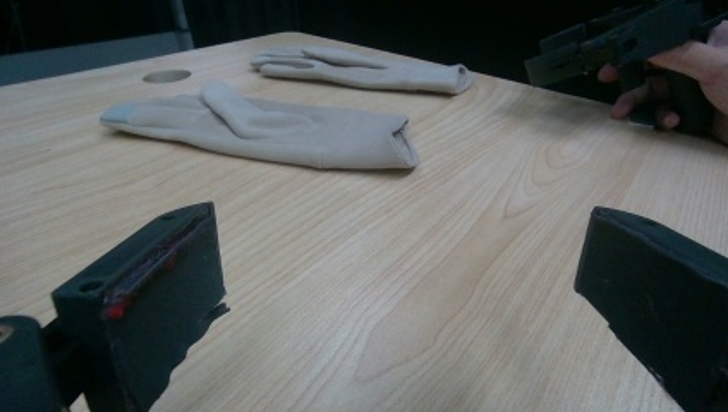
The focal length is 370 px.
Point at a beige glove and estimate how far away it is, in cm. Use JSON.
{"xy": [344, 67], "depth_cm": 40.0}
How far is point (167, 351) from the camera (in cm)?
7.0
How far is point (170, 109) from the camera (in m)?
0.289
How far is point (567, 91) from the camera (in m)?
0.389
